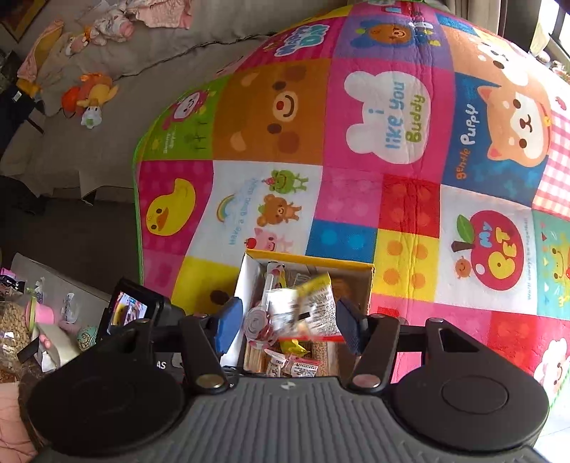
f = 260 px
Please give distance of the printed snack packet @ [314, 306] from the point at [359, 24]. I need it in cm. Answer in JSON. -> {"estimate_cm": 50.4}
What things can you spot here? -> Patterned mat, open box, small packets, grey sofa, soft toys, black gripper
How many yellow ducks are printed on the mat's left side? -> There is one yellow duck printed there.
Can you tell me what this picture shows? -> A black gripper hangs over an open box of small packets and other items on a bright cartoon-patterned mat, beside a grey sofa.
